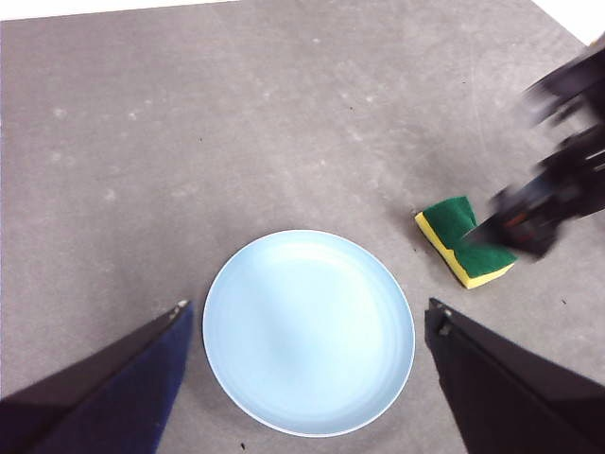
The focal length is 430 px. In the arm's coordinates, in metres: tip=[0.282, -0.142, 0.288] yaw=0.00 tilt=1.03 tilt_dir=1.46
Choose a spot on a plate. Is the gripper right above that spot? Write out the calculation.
Plate: pixel (309, 329)
Where the gripper would land: below the picture
Error right in the picture ≈ 0.047 m
Error up in the picture ≈ 0.121 m
Picture right, in the arm's axes = (cos(yaw), sin(yaw)) = (cos(0.00), sin(0.00)) = (1.000, 0.000)
Picture up, in the arm's axes = (-sin(yaw), cos(yaw)) = (0.000, 1.000)
Move = error right × picture right + error up × picture up = 0.047 × (1.000, 0.000) + 0.121 × (0.000, 1.000) = (0.047, 0.121) m
Goal = tip + move = (0.282, -0.142) + (0.047, 0.121) = (0.329, -0.021) m
Distance to move = √(0.047² + 0.121²) = 0.130 m
Lined up (within 0.02 m)? 0.130 ≥ 0.02, so no
